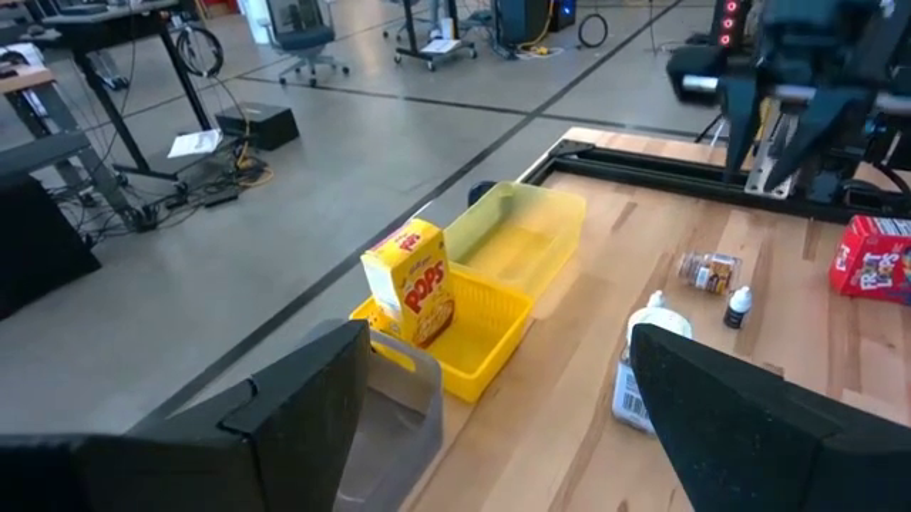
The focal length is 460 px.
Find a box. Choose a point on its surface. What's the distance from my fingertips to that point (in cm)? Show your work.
Where the fingertips would meet: pixel (502, 340), depth ≈ 11.0 cm
Box: pixel (871, 263), depth ≈ 45.7 cm
Forward = object depth - fingertip depth = 45.7 - 11.0 = 34.7 cm
Right of the fingertips ≈ 40.3 cm
Down from the fingertips ≈ -1.5 cm
Straight-line distance = √(forward² + right² + down²) = √(34.7² + 40.3² + (-1.5)²) = 53.2 cm
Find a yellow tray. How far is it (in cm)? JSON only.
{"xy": [473, 349], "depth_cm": 48.0}
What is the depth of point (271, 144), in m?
3.150
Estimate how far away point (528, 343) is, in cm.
48.1
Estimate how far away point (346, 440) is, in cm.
9.2
